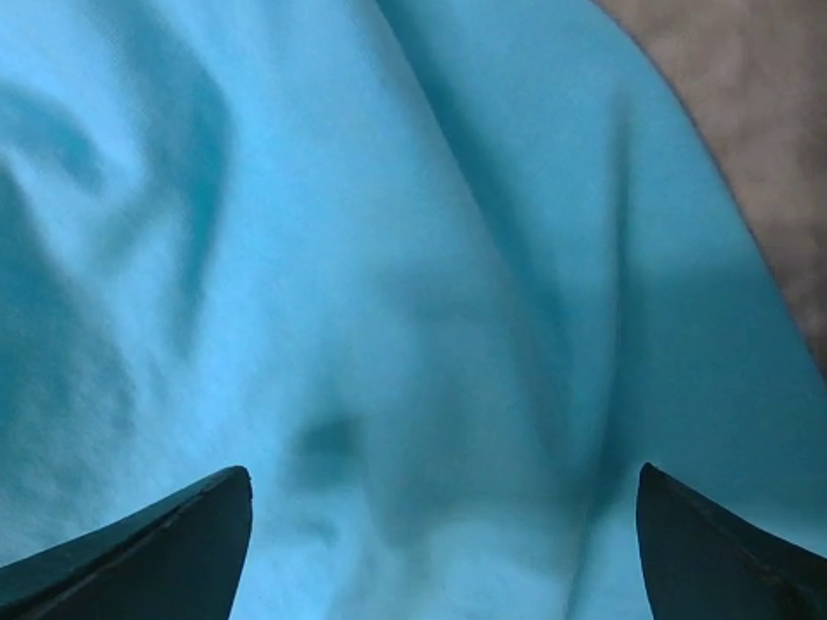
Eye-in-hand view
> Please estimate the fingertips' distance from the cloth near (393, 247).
around 5.2 cm
